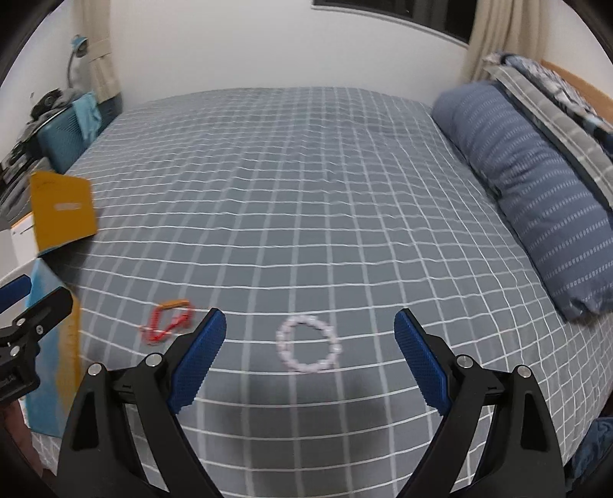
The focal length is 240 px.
<question>How far is the point at 177,110 from me, looking through this camera?
A) 32.2 centimetres
B) 47.0 centimetres
C) 68.8 centimetres</question>
<answer>C) 68.8 centimetres</answer>
<question>When you look at this photo, can you tell me which of the two, the point at 495,149 or the point at 392,441, is positioned farther away from the camera that took it?
A) the point at 392,441
B) the point at 495,149</question>
<answer>B) the point at 495,149</answer>
<question>how much further is the point at 296,54 than the point at 416,291 from the cam
A) 19.2 centimetres
B) 40.7 centimetres</question>
<answer>B) 40.7 centimetres</answer>
<question>Is distance camera to the point at 372,419 smaller than 9 centimetres?
A) Yes
B) No</question>
<answer>B) No</answer>
<question>Depth of the point at 388,117 from the viewer?
A) 32.3 centimetres
B) 153.1 centimetres
C) 70.3 centimetres</question>
<answer>C) 70.3 centimetres</answer>
<question>Between the point at 388,117 and the point at 392,441, what's the distance?
A) 86.7 centimetres
B) 134.0 centimetres
C) 206.9 centimetres</question>
<answer>A) 86.7 centimetres</answer>
<question>I'd like to know the distance between the point at 177,110 and the point at 296,54.
A) 51.7 centimetres
B) 23.9 centimetres</question>
<answer>A) 51.7 centimetres</answer>
